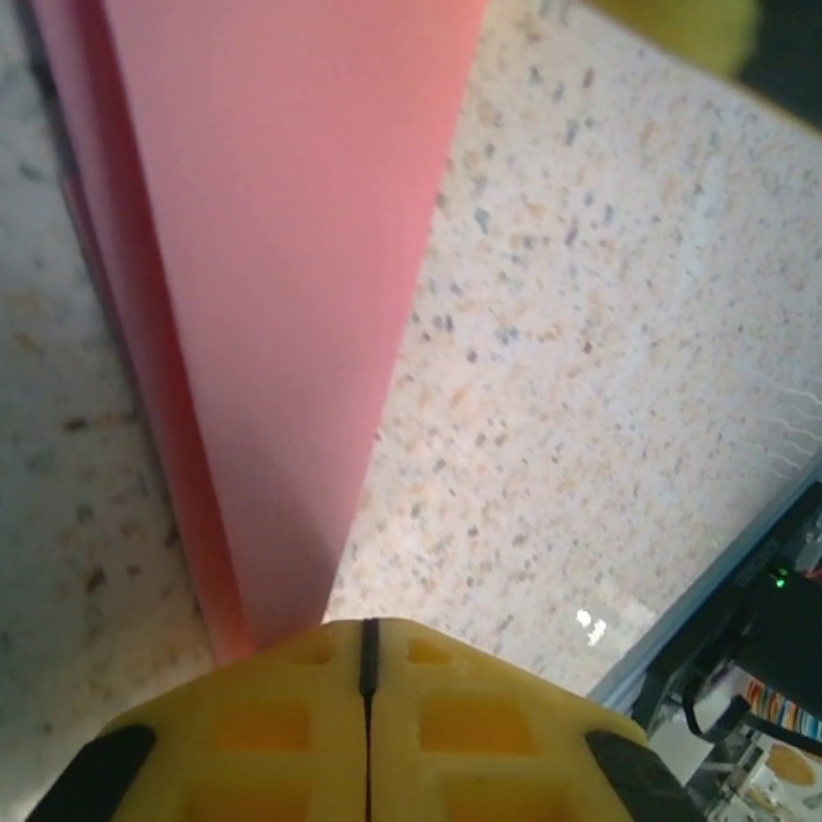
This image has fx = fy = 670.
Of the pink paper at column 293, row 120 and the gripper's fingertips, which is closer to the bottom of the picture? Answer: The gripper's fingertips
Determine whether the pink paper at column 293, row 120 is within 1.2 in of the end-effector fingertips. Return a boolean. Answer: False
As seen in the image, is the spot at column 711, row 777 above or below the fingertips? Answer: Below
